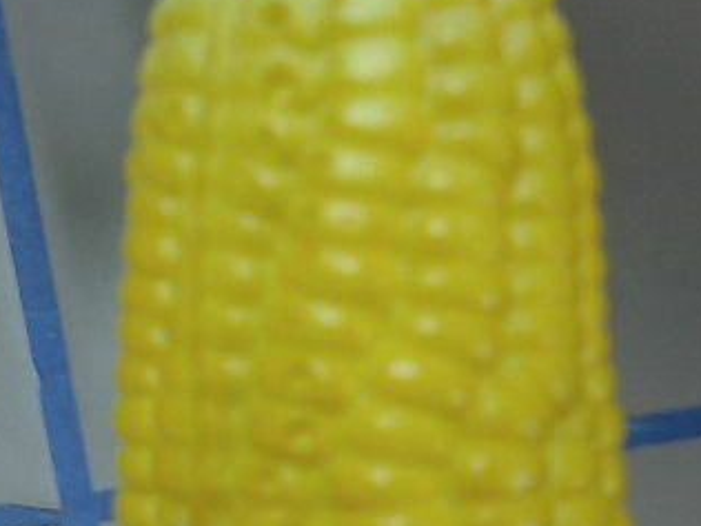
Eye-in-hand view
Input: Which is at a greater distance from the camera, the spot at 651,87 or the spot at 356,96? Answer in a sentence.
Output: The spot at 651,87 is more distant.
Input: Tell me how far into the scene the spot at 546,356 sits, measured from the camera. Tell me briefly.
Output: About 10.3 centimeters.
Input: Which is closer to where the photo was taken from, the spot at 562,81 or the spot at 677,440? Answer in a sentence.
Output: The spot at 562,81 sits closer.
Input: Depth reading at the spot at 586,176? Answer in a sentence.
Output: I'd estimate 10.9 centimeters.
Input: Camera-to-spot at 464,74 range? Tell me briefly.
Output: 9.9 centimeters from the camera.
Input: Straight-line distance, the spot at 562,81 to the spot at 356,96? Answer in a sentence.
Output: I get 2.2 centimeters.
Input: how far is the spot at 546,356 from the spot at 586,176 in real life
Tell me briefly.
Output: Around 2.0 centimeters.
